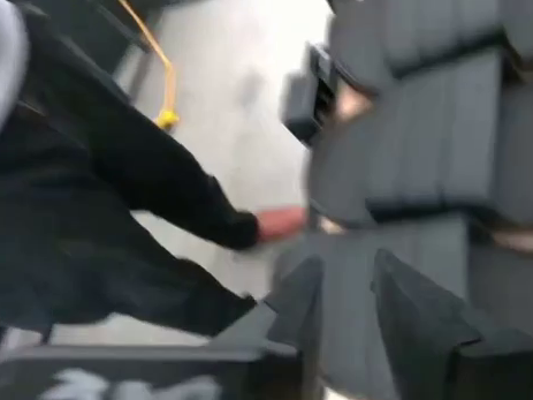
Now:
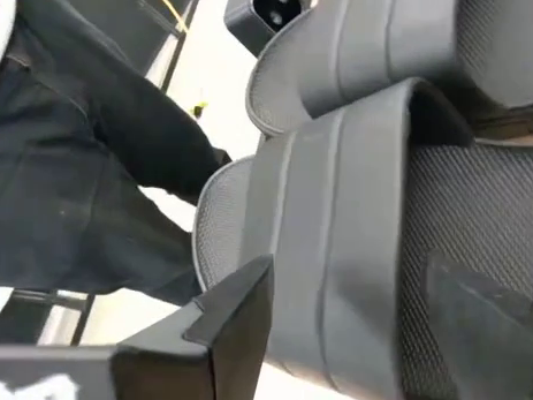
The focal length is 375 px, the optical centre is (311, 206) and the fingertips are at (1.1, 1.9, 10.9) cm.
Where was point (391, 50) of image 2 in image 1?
[445, 190]
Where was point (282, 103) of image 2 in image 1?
[339, 196]
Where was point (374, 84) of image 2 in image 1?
[428, 207]
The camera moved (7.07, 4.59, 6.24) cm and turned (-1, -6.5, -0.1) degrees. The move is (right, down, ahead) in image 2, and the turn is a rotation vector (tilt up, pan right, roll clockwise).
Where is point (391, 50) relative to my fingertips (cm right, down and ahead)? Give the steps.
Same point in image 1: (445, 190)
Lens distortion: small
Corrected for the turn = (445, 190) rotated by (1, 6.5, 0.1) degrees = (495, 183)
Shift in y = 183 - 50 = 133 px
Pixels from centre = 183 - 206 = -23 px
Depth = (focal length · move down - pixels from centre · move ahead) / shift = (375 · 4.59 - (-23) · 6.24) / 133 = (1721.25 - (-143.52)) / 133 = 1864.77 / 133 = 14.0 cm
Right of the camera = (x - centre x) · depth / focal length = (391 - 311) · 14.0 / 375 = 3.0 cm
Down from the camera = (y - centre y) · depth / focal length = (50 - 206) · 14.0 / 375 = -5.8 cm
From the fingertips = (right, down, depth) - fingertips = (3.0, -5.8, 14.0) - (1.1, 1.9, 10.9) = (1.9, -7.7, 3.1) cm
Between the fingers? no
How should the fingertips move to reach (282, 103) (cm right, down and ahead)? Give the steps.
Same point in image 1: (339, 196)
Lens distortion: small
Corrected for the turn = (339, 196) rotated by (1, 6.5, 0.1) degrees = (382, 189)
Shift in x = 382 - 282 = 100 px
Pixels from centre = 382 - 311 = 71 px
Depth = (focal length · move right - pixels from centre · move ahead) / shift = (375 · 7.07 - 71 · 6.24) / 100 = (2651.25 - 443.04) / 100 = 2208.21 / 100 = 22.1 cm
Right of the camera = (x - centre x) · depth / focal length = (282 - 311) · 22.1 / 375 = -1.7 cm
Down from the camera = (y - centre y) · depth / focal length = (103 - 206) · 22.1 / 375 = -6.1 cm
From the fingertips = (right, down, depth) - fingertips = (-1.7, -6.1, 22.1) - (1.1, 1.9, 10.9) = (-2.8, -8.0, 11.2) cm
Between the fingers? no
